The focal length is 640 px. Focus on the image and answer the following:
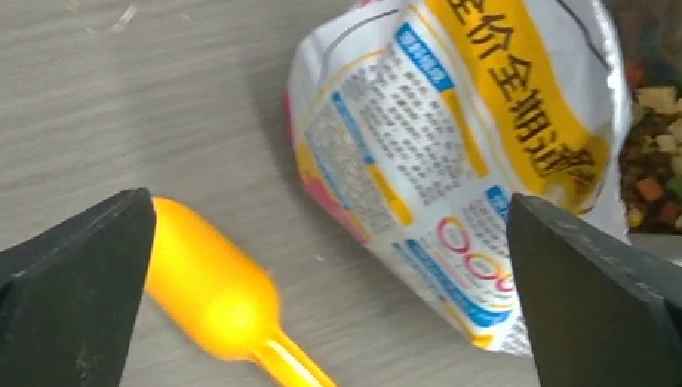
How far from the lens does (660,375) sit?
0.084 m

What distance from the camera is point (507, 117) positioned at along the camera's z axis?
240 millimetres

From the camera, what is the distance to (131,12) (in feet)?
1.449

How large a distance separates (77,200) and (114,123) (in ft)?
0.183

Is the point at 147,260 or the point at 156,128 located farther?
the point at 156,128

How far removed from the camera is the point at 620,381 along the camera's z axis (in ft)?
0.315

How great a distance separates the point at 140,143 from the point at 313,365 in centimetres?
18.2

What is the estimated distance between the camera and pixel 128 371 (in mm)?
394

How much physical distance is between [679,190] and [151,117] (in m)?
0.329

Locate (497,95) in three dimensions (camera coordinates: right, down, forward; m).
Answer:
(0.059, -0.037, 0.241)

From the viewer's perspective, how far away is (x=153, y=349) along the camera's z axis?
400 mm

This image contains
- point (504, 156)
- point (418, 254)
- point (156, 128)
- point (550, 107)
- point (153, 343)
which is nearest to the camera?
point (550, 107)

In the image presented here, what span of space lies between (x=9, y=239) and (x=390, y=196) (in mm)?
242

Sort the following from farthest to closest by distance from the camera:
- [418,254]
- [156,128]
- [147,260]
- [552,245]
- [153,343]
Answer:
[156,128] → [153,343] → [418,254] → [147,260] → [552,245]

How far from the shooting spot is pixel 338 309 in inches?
17.13

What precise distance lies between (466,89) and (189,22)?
26.9 centimetres

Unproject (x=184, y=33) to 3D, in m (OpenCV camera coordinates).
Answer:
(-0.112, -0.114, 0.448)

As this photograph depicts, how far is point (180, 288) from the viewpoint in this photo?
38.3 cm

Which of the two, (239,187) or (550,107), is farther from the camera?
(239,187)

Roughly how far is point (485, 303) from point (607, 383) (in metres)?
0.213

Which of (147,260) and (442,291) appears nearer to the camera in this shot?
(147,260)

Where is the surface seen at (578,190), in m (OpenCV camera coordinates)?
(0.084, -0.001, 0.229)

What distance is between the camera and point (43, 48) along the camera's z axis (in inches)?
16.55
